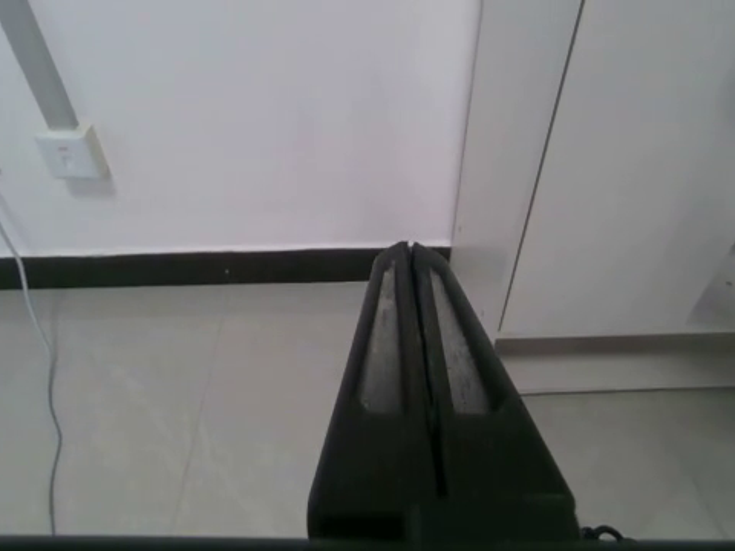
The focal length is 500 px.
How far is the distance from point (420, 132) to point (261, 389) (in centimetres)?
37.9

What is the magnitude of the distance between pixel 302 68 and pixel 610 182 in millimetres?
349

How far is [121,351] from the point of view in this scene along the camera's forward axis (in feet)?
2.194

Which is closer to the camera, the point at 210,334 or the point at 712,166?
the point at 712,166

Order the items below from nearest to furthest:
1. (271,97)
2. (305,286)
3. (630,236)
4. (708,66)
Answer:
(708,66), (630,236), (271,97), (305,286)

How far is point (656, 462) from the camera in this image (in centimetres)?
57.6

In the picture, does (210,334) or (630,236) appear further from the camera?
(210,334)

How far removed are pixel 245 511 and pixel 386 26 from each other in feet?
1.785

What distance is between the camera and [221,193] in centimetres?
65.7

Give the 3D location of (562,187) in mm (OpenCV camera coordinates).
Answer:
(161, -72, 410)

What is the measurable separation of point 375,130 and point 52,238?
469mm

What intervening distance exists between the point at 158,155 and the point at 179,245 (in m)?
0.137

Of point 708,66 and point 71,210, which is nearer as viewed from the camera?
point 708,66

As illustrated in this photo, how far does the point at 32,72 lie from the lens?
1.759 feet

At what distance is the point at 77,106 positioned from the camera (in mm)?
573

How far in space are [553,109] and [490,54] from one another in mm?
172

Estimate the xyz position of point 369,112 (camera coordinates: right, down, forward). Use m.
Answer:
(0.003, -0.195, 0.598)

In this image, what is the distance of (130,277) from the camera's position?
0.724 meters

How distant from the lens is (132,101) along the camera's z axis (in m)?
0.574

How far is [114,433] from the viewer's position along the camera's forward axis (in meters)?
0.589

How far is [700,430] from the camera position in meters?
0.606

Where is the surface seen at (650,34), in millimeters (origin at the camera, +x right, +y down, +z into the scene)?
(189, -162, 332)

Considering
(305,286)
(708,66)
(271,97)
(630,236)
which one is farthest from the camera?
(305,286)
